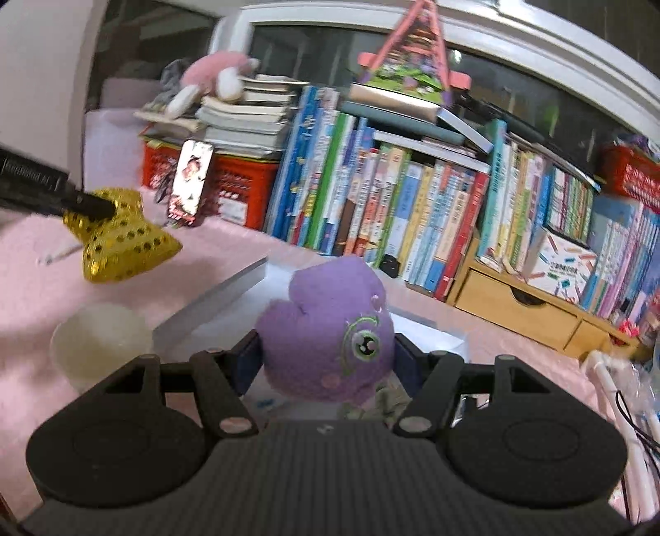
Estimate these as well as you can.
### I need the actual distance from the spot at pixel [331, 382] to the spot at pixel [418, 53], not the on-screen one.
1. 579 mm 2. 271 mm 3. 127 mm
1

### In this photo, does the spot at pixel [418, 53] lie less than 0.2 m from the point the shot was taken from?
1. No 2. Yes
1

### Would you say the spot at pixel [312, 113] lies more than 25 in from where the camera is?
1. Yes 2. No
2

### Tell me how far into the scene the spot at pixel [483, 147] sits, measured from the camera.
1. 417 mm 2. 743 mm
1

